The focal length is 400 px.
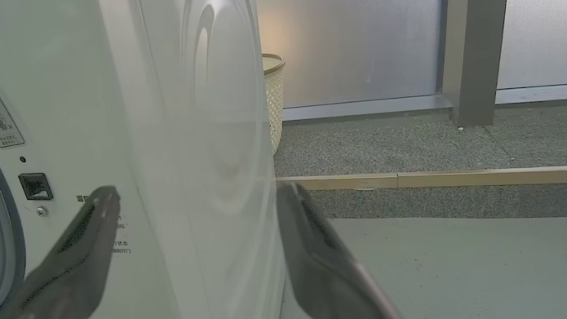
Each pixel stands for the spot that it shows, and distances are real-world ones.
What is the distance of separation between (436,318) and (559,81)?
2.538 ft

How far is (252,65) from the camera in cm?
57.6

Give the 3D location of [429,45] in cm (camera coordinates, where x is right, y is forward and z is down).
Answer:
(39.1, 117.7, -31.5)

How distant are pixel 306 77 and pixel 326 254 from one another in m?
1.176

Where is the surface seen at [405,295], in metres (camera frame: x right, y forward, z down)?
(0.233, 0.862, 0.267)

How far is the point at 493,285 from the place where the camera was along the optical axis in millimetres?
884

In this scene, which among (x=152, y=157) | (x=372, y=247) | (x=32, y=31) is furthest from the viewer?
(x=372, y=247)

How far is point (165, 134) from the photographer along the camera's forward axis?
0.933ft

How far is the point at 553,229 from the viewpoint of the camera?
1.028 m

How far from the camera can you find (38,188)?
0.281 meters

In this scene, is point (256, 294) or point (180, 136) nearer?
point (180, 136)

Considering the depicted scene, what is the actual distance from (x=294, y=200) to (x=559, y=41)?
128.8cm

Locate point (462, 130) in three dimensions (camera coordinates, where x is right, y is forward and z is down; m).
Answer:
(0.462, 1.161, -0.078)

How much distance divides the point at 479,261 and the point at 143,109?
2.916ft

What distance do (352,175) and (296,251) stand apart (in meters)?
0.974

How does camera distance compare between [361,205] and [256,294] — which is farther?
[361,205]

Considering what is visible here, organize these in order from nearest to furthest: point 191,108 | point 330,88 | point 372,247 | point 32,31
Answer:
point 32,31 → point 191,108 → point 372,247 → point 330,88

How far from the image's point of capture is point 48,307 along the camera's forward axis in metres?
0.069

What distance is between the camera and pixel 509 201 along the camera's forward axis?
1.059 meters

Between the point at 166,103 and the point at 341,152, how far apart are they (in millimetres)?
881

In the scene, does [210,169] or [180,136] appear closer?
[180,136]

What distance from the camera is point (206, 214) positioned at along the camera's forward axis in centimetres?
37.4

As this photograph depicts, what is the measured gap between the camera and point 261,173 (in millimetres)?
637
